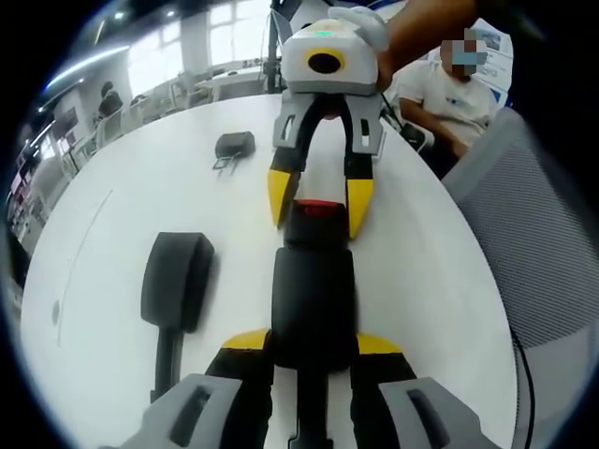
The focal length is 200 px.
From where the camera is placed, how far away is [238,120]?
361 mm

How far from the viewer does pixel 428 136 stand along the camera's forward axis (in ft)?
2.050

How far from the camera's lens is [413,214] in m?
0.203

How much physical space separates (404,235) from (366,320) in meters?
0.098

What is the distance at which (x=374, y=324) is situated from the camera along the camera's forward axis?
135mm

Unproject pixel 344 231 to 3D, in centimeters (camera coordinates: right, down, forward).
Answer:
(3.0, -0.7, 16.0)

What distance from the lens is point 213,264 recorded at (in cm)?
16.0

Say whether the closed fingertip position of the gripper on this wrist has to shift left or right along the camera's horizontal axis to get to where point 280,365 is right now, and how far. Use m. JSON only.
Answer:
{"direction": "left", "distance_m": 0.020}

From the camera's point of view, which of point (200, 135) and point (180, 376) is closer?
point (180, 376)

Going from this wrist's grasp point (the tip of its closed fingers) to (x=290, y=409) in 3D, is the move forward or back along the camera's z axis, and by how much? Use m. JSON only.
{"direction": "back", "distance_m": 0.019}

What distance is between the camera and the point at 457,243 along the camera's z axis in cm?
18.2

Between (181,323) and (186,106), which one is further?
(186,106)

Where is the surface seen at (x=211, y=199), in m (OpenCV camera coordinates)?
(-0.111, -0.046, 0.207)

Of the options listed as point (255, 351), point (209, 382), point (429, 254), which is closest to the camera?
point (209, 382)

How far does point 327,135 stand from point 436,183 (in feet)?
0.653

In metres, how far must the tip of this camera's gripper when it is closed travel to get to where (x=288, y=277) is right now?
0.039

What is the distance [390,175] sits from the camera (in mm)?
245

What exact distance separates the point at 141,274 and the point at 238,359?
0.514ft

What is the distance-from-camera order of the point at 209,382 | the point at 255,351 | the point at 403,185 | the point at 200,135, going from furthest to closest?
the point at 200,135
the point at 403,185
the point at 255,351
the point at 209,382

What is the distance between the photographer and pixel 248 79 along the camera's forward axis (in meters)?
1.192

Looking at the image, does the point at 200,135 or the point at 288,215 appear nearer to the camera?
the point at 288,215

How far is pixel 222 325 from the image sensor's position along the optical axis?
13.0 cm

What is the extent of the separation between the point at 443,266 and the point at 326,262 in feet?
0.433

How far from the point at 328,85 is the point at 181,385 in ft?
0.709

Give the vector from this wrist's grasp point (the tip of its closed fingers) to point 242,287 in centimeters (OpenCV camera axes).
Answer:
(-5.6, -2.0, 3.3)

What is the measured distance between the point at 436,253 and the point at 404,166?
0.156 meters

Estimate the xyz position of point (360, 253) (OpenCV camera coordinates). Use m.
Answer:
(0.046, 0.013, 0.171)
